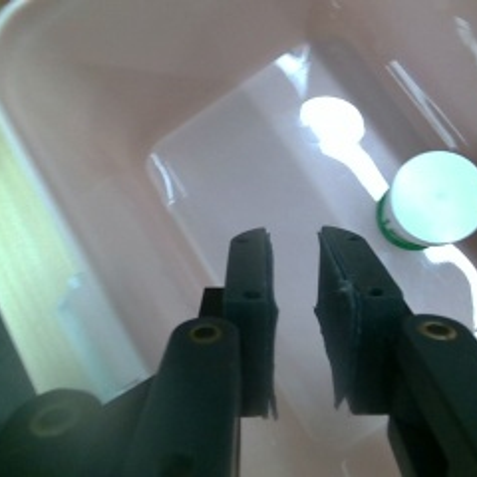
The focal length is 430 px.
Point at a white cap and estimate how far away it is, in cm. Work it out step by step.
Position in the image: (438, 199)
Edge pixels: (433, 152), (433, 245)
Apparent span = 245 - 152 = 93 px
Physical span ≈ 4.0 cm
Depth = focal length * physical span / apparent span = 430 * 4.0 / 93 = 18.5 cm
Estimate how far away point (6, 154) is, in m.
0.282
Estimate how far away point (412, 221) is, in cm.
18.2
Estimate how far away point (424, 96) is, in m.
0.239
